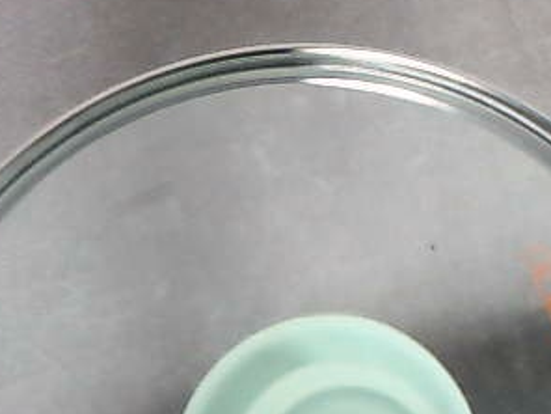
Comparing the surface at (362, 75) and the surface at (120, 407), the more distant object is the surface at (120, 407).
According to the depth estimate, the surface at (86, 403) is 0.356 m from the camera.
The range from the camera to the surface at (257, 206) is 0.378 m.
